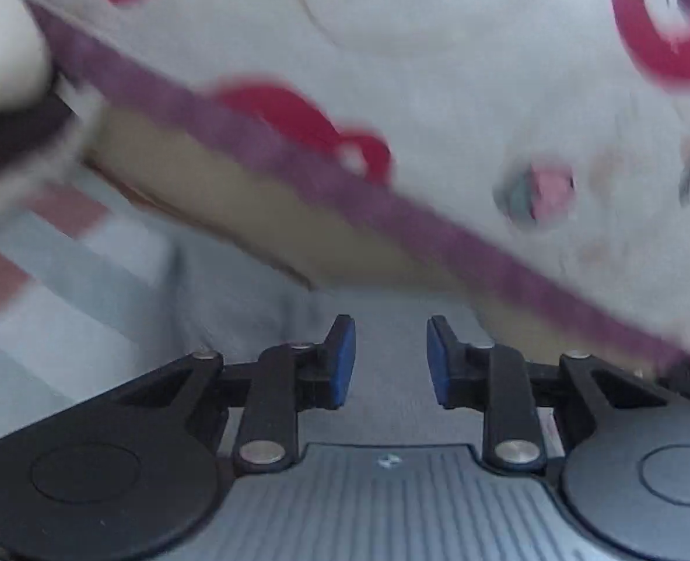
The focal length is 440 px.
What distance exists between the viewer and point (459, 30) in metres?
0.32

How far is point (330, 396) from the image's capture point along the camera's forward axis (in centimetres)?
10.1

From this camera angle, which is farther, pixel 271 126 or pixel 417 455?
pixel 271 126

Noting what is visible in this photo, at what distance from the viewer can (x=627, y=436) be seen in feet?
0.19

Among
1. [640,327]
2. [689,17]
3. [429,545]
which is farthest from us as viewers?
[640,327]

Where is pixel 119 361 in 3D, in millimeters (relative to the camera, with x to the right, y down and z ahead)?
(-158, 59, 273)

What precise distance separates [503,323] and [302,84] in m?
0.33

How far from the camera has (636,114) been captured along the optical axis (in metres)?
0.33

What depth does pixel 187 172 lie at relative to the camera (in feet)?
1.36

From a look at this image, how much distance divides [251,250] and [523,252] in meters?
0.28

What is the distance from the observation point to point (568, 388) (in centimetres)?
8.4

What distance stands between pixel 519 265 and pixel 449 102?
0.19 meters

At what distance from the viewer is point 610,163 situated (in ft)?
1.18

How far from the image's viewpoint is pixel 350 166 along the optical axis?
0.40 m

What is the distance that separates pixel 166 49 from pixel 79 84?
0.12 metres

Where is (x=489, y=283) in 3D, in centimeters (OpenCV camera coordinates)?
(15.2, 0.5, 44.5)

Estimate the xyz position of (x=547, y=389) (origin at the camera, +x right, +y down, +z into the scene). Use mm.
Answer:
(46, 26, 91)

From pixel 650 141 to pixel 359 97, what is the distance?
29.5cm

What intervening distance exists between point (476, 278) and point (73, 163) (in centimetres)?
42.0

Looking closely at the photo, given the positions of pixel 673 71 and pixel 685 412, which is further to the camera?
pixel 673 71

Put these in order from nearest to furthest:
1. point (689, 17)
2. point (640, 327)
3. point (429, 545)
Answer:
point (429, 545) → point (689, 17) → point (640, 327)

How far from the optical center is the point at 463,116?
0.36 m

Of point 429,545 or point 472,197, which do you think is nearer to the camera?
point 429,545
